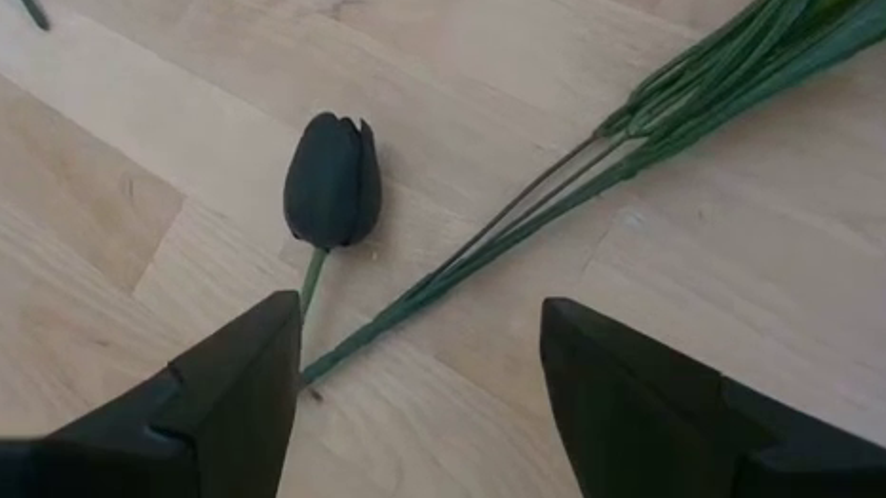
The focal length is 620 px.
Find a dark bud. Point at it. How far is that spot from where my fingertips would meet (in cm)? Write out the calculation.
Where the fingertips would meet: pixel (426, 314), depth ≈ 10.9 cm
Dark bud: pixel (331, 177), depth ≈ 20.5 cm
Forward = object depth - fingertip depth = 20.5 - 10.9 = 9.6 cm
Right of the fingertips ≈ -2.2 cm
Down from the fingertips ≈ -2.9 cm
Distance = √(forward² + right² + down²) = √(9.6² + (-2.2)² + (-2.9)²) = 10.3 cm
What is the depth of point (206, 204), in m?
0.254
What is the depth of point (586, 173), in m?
0.209
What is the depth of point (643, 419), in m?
0.074
